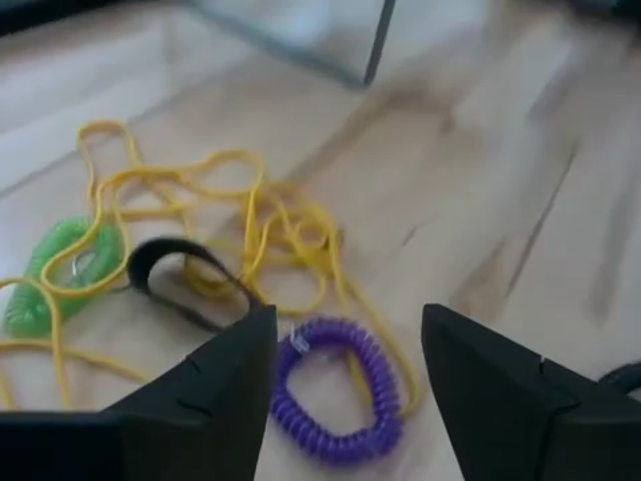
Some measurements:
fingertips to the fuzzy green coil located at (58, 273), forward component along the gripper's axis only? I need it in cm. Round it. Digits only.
6

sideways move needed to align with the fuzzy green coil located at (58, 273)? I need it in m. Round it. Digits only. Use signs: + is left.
0.11

